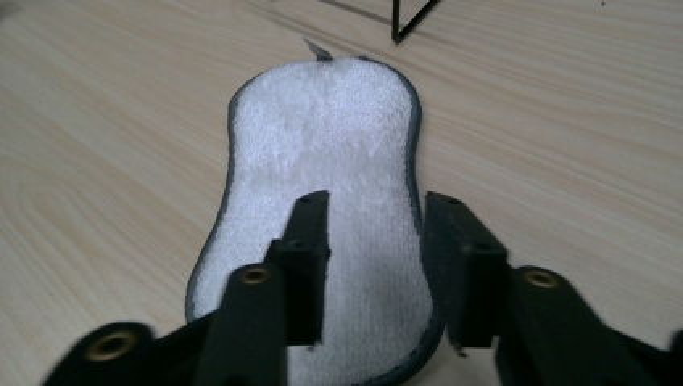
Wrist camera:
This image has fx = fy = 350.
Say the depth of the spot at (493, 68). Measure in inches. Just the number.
7.7
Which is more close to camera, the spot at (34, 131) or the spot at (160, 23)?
spot at (34, 131)
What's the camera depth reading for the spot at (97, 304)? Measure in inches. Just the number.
5.9
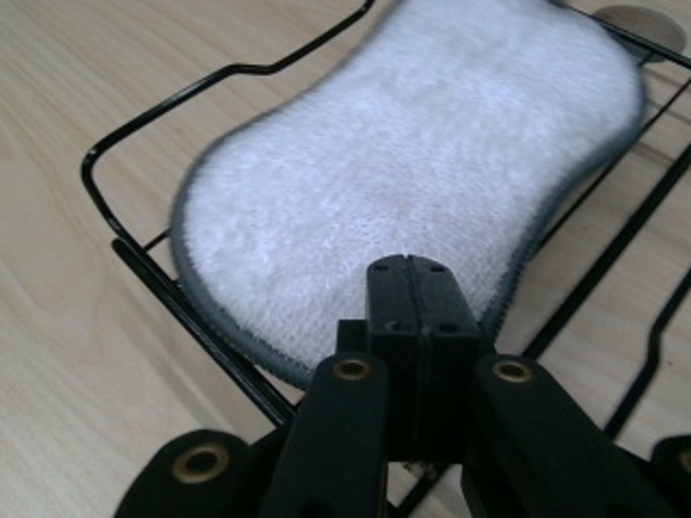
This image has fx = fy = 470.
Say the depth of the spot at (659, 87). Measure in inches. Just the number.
8.5
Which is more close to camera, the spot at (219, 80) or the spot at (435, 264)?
spot at (435, 264)
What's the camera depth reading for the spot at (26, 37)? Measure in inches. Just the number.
10.3
